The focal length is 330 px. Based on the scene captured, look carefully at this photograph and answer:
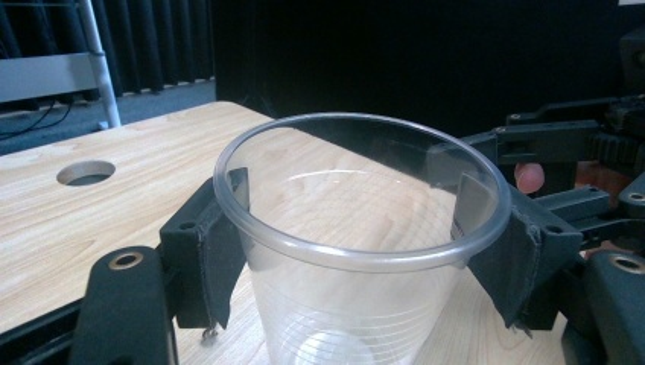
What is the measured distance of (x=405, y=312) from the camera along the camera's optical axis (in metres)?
0.069

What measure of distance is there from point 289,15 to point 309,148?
130.9 cm

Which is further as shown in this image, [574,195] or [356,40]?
[356,40]

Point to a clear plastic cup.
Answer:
(356,303)

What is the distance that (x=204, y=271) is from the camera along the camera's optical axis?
0.069 meters

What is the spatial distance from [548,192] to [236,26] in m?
1.320

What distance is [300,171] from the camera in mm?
102

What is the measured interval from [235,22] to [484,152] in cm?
129.8

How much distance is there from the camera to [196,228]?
6.7cm

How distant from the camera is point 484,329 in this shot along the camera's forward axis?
23.0 cm

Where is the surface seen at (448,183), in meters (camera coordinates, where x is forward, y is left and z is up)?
(0.096, -0.037, 0.000)

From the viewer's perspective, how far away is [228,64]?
4.411 feet

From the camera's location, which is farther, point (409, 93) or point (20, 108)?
point (20, 108)

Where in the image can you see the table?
[92,221]

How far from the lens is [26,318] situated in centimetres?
19.9

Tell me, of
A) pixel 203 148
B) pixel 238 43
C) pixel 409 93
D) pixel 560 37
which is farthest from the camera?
pixel 238 43

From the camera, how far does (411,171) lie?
10.4 cm

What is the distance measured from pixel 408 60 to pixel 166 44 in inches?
64.61

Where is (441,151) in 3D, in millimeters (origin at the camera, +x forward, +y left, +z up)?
(97, -36, 9)
